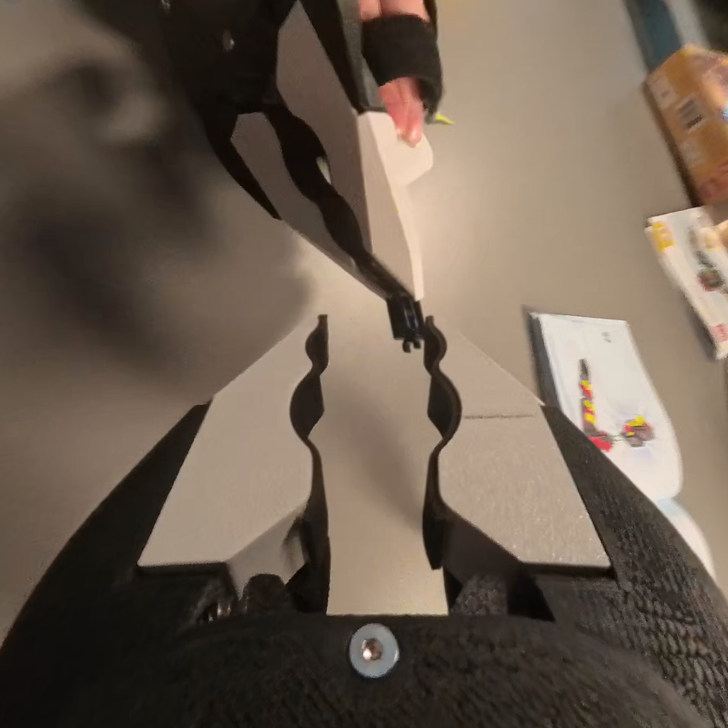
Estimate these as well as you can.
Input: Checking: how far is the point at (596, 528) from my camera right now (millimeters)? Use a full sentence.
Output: Seen from the camera, the point at (596, 528) lies at a depth of 67 mm.
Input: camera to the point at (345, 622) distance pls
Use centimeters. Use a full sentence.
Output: The camera is separated from the point at (345, 622) by 5.3 cm.
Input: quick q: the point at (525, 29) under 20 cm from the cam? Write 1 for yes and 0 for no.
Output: 0
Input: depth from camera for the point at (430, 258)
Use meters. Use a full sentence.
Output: Relative to the camera, the point at (430, 258) sits at a depth of 0.268 m.
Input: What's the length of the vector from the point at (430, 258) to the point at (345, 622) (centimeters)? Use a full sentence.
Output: Between the point at (430, 258) and the point at (345, 622), the distance is 24.1 cm.
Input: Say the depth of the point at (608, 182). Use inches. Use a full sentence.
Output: The distance between the lens and the point at (608, 182) is 14.6 in.
